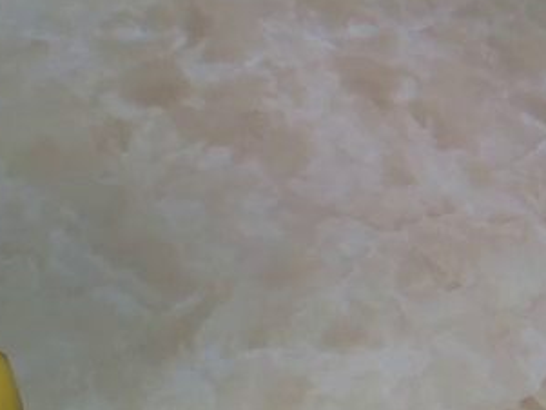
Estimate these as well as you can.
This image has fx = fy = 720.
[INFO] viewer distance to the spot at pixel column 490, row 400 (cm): 34.8
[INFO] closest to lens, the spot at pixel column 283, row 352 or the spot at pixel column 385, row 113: spot at pixel column 283, row 352
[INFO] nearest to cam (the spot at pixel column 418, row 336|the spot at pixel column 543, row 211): spot at pixel column 418, row 336
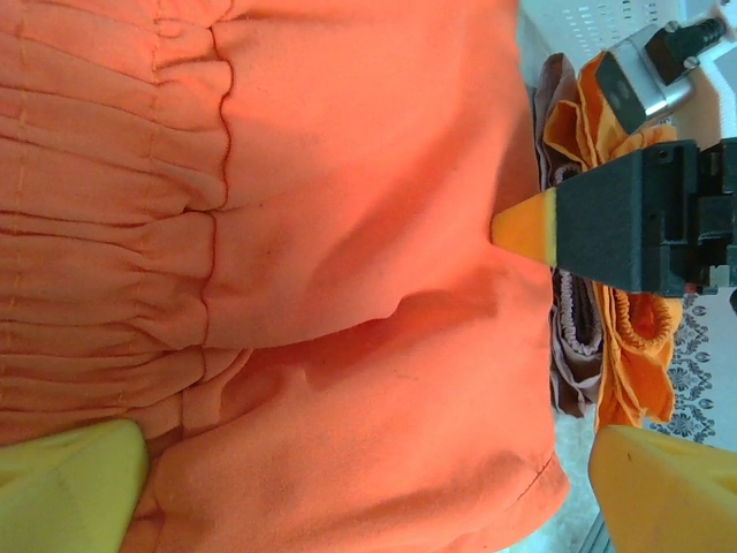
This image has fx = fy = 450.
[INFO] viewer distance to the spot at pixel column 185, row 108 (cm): 12.1
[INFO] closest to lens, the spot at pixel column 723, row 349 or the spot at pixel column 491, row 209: spot at pixel column 491, row 209
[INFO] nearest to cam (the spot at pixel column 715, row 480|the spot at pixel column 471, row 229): spot at pixel column 715, row 480
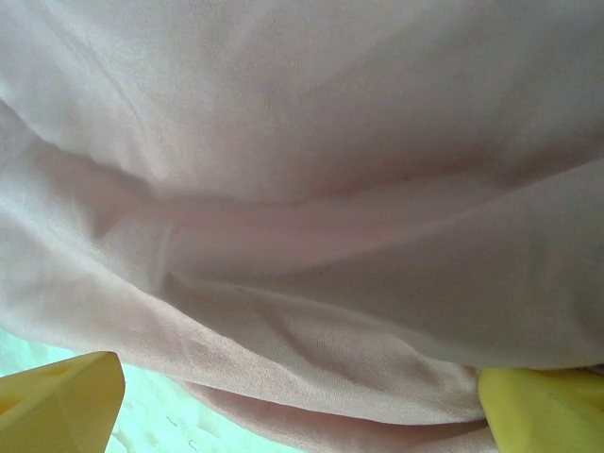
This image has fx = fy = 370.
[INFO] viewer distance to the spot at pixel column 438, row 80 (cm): 10.0
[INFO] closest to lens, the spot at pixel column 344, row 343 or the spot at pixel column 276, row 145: spot at pixel column 344, row 343
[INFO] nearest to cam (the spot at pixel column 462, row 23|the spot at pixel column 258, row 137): spot at pixel column 462, row 23
